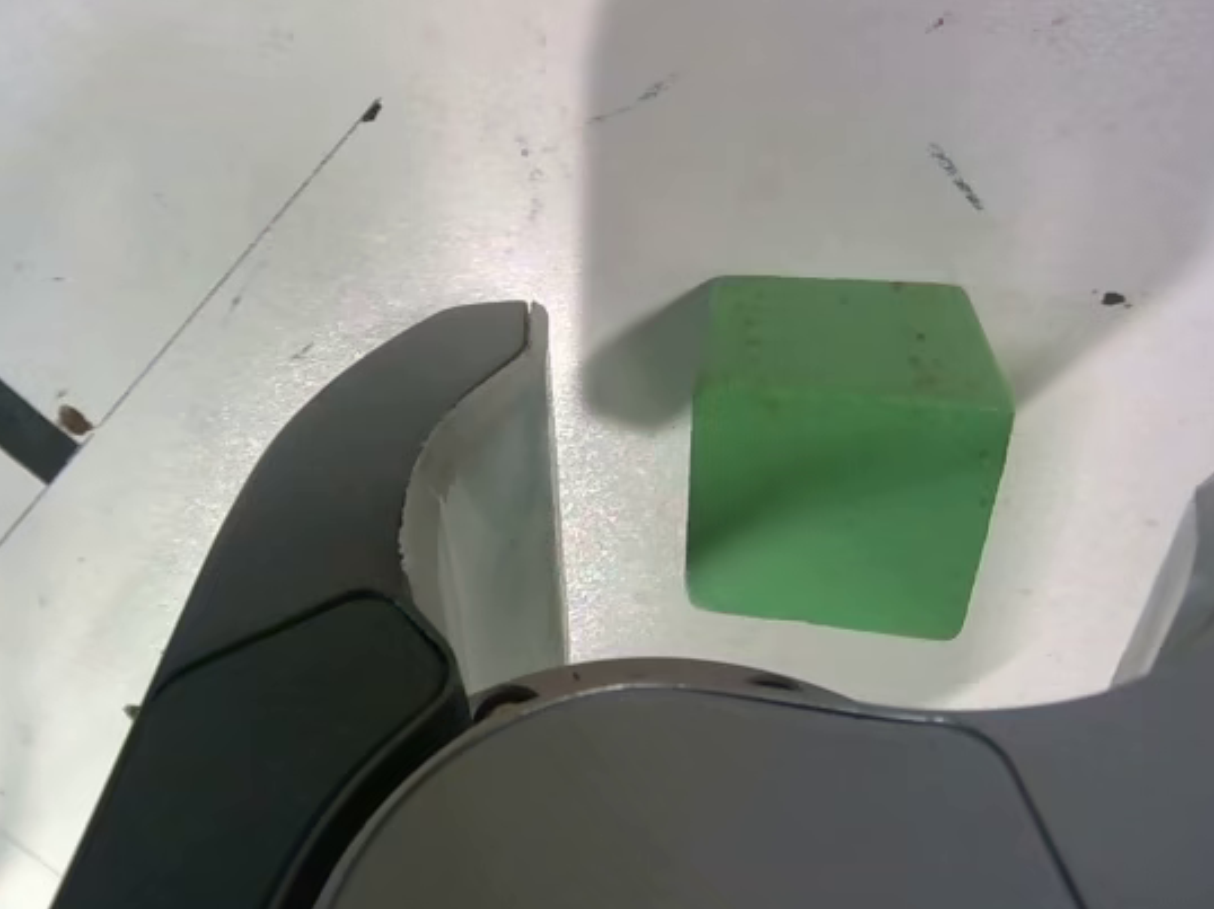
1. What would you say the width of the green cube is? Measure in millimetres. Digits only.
38
